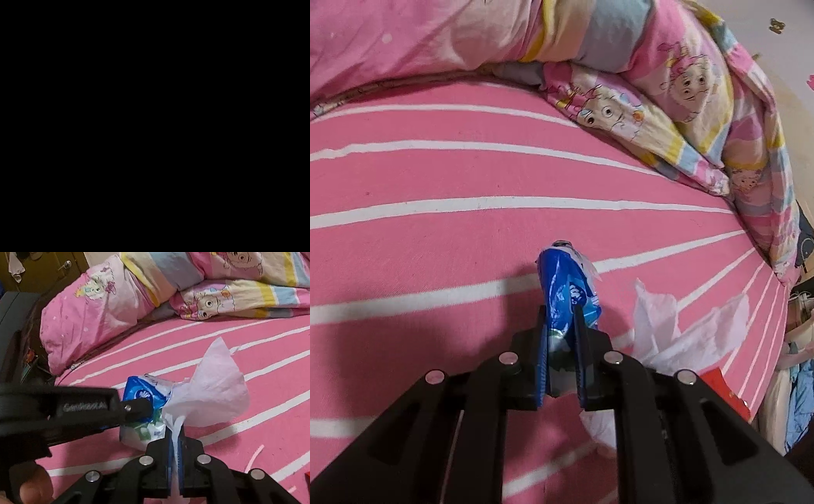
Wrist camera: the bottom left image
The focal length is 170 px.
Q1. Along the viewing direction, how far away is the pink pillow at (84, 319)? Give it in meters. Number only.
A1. 0.368

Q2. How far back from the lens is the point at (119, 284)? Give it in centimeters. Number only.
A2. 34.4

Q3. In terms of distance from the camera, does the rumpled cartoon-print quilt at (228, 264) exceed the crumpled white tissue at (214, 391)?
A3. yep

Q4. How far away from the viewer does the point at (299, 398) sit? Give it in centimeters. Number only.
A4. 15.2

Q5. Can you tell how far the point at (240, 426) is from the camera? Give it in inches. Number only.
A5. 6.3

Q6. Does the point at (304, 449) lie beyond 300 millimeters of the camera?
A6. nope

